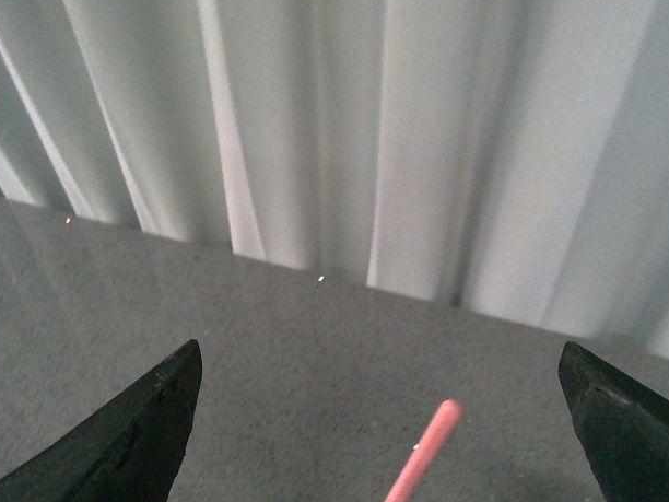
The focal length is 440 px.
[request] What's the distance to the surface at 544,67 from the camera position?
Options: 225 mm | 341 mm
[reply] 341 mm
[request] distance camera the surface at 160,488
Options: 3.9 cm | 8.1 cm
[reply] 8.1 cm
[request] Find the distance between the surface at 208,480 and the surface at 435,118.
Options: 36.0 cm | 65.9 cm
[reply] 36.0 cm
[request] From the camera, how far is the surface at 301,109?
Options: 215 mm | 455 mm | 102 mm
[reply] 455 mm
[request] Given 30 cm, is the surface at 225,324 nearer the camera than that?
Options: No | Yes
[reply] No
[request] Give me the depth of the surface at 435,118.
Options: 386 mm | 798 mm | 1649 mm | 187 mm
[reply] 386 mm
